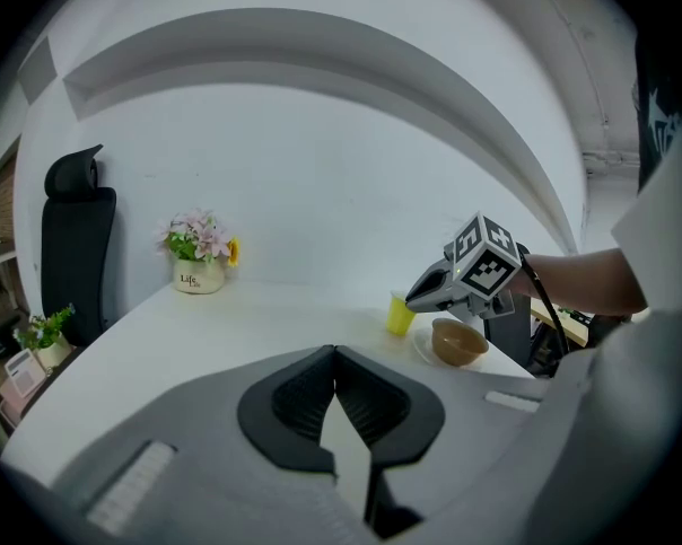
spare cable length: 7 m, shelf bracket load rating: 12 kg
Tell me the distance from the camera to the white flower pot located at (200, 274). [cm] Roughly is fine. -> 32 centimetres.
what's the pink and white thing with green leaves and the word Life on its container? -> It's a pot of flowers.
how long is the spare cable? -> The spare cable is 7 m long.
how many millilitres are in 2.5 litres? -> There are 2500 millilitres in 2.5 litres.
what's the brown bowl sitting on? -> The brown bowl is on a white saucer.
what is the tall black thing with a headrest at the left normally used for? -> It's normally used for sitting on, usually at a desk.
